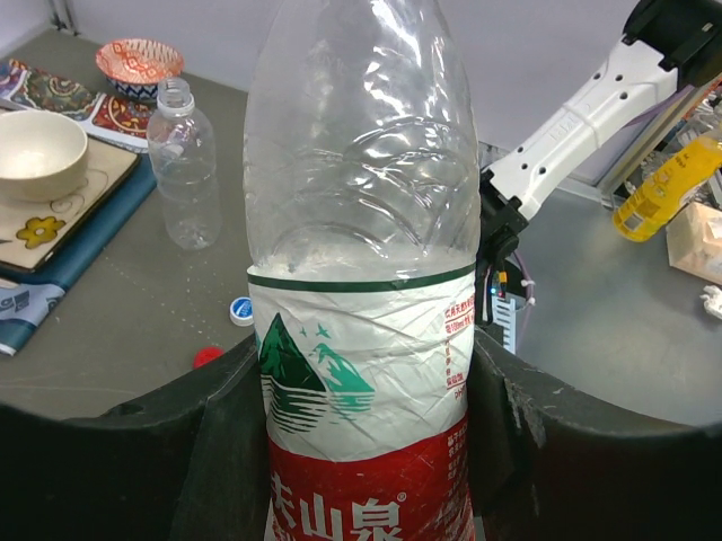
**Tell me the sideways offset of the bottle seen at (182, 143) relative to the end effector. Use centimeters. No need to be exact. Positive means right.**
-18

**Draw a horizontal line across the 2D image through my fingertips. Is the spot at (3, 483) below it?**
yes

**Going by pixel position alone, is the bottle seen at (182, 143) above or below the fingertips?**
above

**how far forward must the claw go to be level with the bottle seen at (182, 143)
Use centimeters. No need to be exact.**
28

